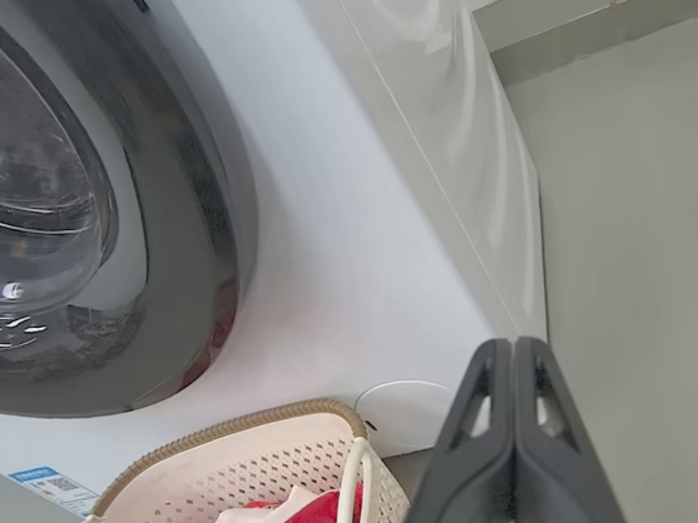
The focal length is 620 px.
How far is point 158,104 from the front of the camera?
35.1 centimetres

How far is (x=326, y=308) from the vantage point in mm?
501

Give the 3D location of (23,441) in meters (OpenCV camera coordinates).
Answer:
(-0.332, 0.188, 0.720)

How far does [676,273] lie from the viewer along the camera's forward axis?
0.620 metres

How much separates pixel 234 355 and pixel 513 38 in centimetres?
83.9

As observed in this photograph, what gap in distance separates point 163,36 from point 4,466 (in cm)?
59.7

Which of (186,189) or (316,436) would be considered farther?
(316,436)

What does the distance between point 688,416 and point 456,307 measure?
0.239m

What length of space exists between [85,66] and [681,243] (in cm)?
60.2

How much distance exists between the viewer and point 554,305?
0.687m

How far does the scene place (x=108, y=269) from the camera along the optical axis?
47.5cm

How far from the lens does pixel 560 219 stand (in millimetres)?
796

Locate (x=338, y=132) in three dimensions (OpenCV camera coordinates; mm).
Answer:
(-5, -80, 391)

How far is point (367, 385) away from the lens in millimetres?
558

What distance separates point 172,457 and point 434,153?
405mm

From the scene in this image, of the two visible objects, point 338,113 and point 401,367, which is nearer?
point 338,113

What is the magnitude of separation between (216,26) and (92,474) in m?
0.575

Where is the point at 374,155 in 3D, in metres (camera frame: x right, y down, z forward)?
(0.017, -0.067, 0.399)

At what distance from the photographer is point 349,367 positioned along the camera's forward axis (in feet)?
1.787

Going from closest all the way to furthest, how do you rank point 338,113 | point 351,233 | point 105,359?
point 338,113 → point 351,233 → point 105,359

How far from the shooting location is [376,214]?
429 mm

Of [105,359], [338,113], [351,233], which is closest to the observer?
[338,113]

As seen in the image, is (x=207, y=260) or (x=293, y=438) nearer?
(x=207, y=260)
